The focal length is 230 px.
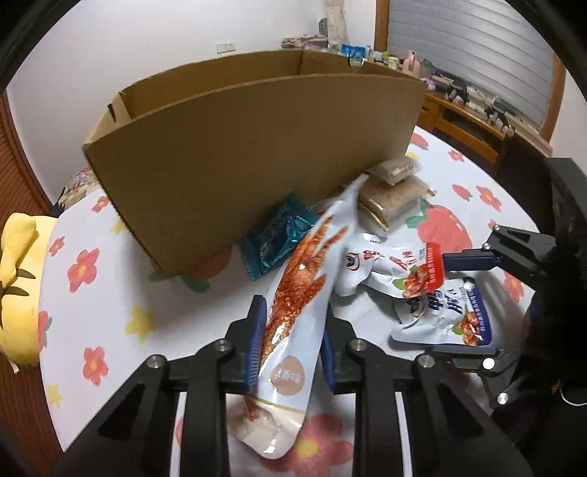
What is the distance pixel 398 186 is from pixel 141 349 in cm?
26.5

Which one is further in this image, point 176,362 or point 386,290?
point 386,290

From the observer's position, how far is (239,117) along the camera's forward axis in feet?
0.342

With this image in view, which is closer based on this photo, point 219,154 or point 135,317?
point 219,154

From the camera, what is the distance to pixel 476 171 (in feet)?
0.931

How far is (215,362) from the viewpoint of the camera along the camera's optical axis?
0.221 feet

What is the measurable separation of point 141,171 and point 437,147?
1.413 ft

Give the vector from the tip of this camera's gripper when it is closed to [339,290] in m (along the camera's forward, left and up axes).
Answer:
(0.015, -0.032, 0.003)

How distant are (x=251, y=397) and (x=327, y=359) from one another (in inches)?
1.39

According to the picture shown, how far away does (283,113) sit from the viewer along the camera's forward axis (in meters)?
0.118

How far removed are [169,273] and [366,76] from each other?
0.212 meters

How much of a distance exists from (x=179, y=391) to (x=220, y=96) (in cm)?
13.0

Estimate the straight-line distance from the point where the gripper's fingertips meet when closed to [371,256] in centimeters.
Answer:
6.3

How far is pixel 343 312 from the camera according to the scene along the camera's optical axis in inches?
5.84

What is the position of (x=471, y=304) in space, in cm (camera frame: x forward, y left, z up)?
(13.2, -14.3, -4.8)

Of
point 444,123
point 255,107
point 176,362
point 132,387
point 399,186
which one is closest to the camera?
point 132,387

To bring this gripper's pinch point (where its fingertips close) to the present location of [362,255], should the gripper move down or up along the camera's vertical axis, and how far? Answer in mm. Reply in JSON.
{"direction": "up", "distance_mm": 27}

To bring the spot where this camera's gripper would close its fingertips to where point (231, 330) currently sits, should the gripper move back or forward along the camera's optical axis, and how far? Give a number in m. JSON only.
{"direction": "back", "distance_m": 0.042}

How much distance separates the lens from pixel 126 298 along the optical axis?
147mm

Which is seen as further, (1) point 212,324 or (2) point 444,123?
(2) point 444,123

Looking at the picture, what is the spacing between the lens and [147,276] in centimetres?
16.2

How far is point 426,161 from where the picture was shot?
0.281 metres

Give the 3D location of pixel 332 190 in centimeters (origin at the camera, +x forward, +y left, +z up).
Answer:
(21.2, -3.9, 5.1)

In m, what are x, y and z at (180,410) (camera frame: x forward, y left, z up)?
(0.100, 0.071, -0.105)

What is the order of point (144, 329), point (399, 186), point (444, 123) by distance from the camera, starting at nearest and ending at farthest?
point (144, 329) < point (399, 186) < point (444, 123)

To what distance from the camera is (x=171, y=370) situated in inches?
2.60

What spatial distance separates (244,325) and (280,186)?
10.7cm
